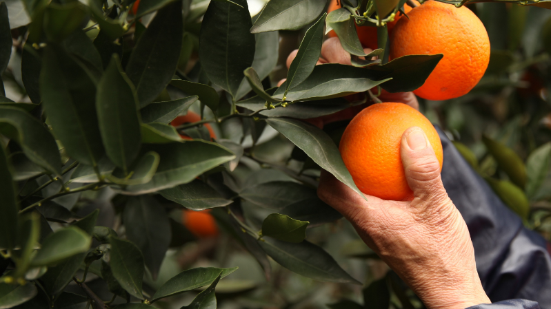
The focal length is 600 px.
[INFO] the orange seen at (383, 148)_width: 2.9 inches.
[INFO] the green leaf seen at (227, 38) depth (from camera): 17.7 inches.
